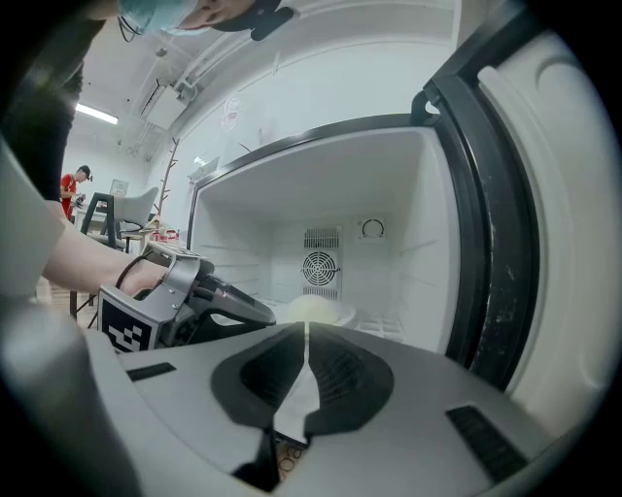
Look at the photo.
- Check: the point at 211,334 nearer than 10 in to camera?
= Yes.
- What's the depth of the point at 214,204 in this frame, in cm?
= 26.7
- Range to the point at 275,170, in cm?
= 18.4
